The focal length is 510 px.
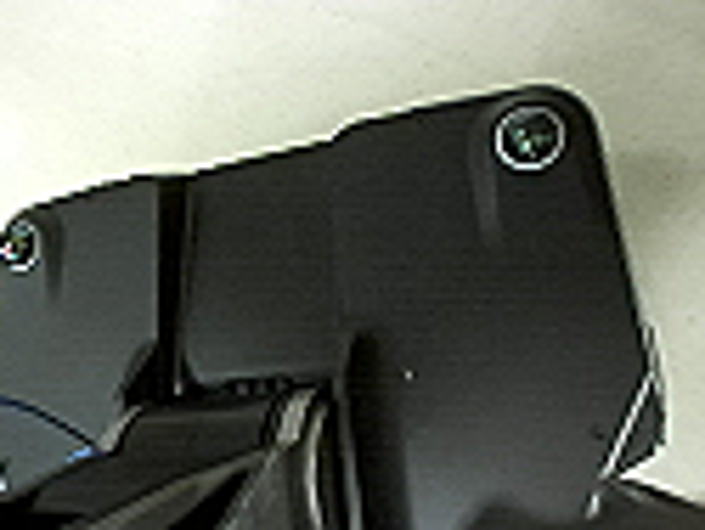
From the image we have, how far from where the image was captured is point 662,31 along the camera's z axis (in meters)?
0.642

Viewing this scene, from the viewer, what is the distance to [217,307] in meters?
0.501

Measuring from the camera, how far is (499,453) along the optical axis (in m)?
0.376

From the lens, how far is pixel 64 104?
0.908m

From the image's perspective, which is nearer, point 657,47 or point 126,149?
point 657,47

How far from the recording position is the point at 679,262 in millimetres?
614

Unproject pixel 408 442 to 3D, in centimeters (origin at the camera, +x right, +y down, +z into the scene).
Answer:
(4.3, 13.5, 38.6)

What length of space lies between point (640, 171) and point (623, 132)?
0.181 ft

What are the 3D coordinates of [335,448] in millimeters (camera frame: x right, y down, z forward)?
(-12, 133, 369)

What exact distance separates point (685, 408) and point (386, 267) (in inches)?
17.20

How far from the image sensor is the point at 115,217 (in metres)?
0.527

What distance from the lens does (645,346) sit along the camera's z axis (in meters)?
0.363

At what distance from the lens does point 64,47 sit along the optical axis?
0.918 metres

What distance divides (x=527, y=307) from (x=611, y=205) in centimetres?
10.0

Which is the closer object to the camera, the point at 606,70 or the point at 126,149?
the point at 606,70

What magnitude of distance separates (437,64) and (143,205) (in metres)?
0.450

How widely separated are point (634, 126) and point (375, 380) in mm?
492

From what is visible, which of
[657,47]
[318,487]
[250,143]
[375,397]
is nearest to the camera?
[318,487]

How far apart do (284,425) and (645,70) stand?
0.626 meters

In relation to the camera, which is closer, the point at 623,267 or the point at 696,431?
the point at 623,267

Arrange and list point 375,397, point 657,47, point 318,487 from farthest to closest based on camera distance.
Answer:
1. point 657,47
2. point 375,397
3. point 318,487

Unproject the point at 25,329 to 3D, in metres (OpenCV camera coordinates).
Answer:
(-0.342, 0.068, 0.533)

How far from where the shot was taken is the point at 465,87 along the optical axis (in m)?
0.708
